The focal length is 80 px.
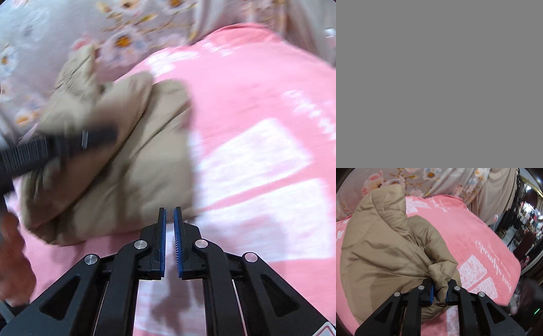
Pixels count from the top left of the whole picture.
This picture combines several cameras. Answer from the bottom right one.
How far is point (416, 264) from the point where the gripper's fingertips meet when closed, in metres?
0.045

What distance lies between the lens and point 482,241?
1.207 ft

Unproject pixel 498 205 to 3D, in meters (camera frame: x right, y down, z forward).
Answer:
(0.724, -0.578, 0.653)

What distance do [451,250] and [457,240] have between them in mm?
71

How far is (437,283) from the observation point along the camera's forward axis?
0.083 metres

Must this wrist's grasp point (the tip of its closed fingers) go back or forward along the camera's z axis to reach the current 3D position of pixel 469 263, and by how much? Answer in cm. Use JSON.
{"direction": "forward", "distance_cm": 13.3}

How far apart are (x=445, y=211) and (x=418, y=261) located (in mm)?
480

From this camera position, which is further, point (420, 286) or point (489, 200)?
point (489, 200)

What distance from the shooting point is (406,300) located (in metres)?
0.060

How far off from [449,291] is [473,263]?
222 mm

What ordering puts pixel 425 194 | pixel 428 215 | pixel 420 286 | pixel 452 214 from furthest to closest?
pixel 425 194, pixel 452 214, pixel 428 215, pixel 420 286

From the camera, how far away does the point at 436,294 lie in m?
0.088

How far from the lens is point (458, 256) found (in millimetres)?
271

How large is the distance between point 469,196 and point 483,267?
0.767 m

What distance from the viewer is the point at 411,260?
138 millimetres

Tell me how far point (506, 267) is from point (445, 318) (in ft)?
1.216

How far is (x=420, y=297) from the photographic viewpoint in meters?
0.066

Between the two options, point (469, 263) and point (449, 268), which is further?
point (469, 263)

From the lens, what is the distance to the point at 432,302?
0.065 meters

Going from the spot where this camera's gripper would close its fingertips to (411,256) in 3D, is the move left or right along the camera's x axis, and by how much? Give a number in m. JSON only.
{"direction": "left", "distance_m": 0.050}

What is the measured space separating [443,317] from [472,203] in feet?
3.246

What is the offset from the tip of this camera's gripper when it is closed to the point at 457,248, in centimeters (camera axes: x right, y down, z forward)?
(7.0, -4.8, 16.5)

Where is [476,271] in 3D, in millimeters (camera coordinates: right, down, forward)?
(126, 69, 245)

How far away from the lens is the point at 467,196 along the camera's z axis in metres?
0.660

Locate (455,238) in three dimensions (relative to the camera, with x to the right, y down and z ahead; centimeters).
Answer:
(7.1, -5.8, 33.3)

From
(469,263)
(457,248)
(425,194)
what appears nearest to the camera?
(469,263)
